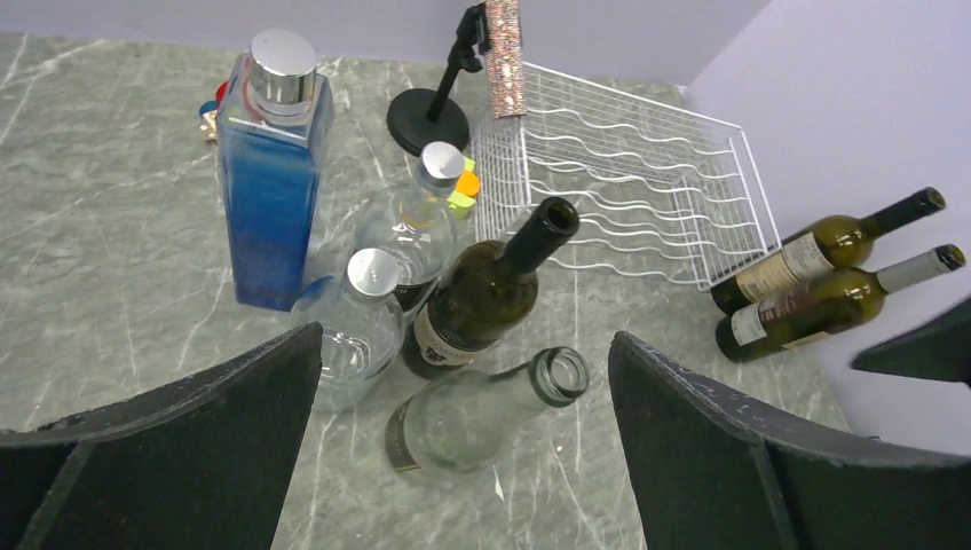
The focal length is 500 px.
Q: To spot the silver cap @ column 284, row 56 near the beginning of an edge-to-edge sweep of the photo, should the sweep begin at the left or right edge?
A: left
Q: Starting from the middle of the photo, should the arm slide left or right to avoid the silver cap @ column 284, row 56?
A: right
